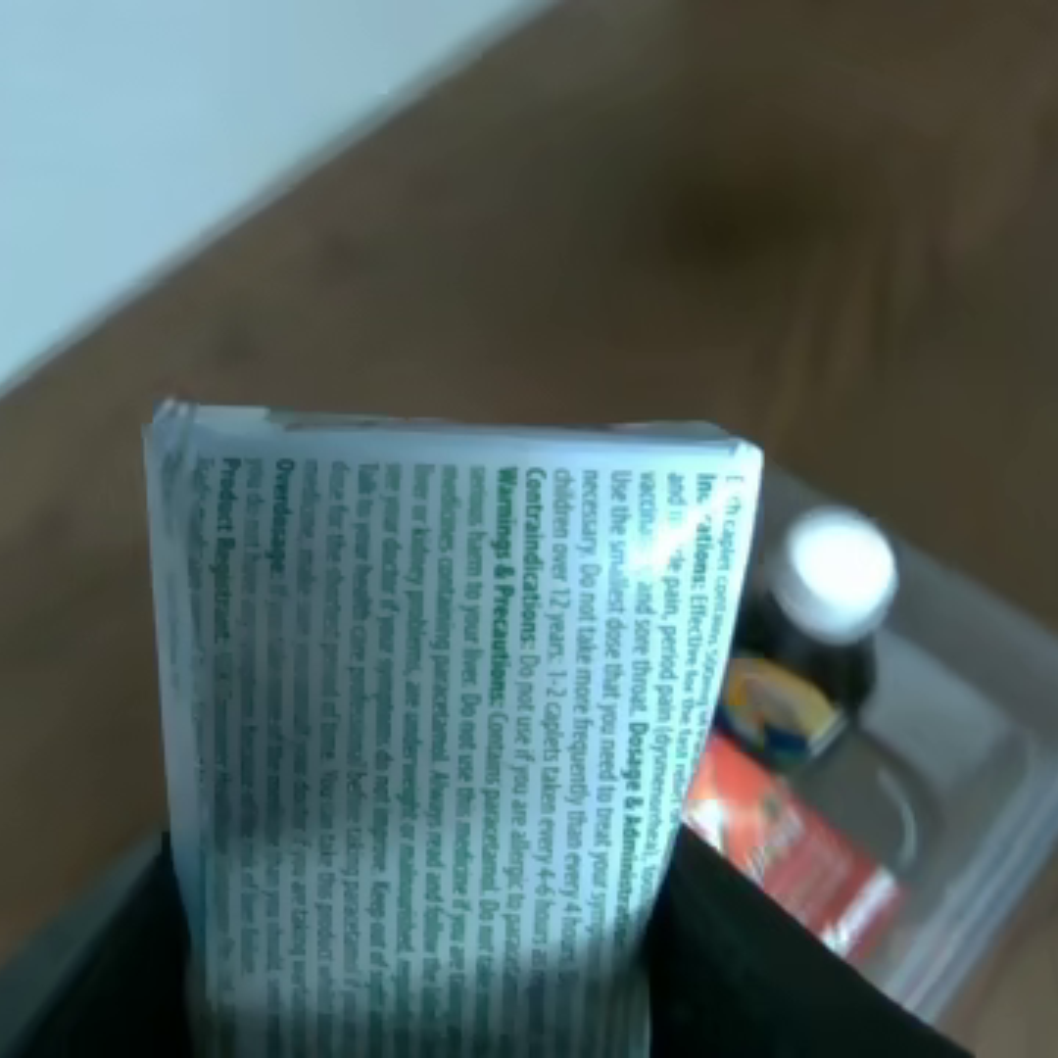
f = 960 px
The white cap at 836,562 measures 3.2cm across.
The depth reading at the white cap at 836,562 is 26.7cm.
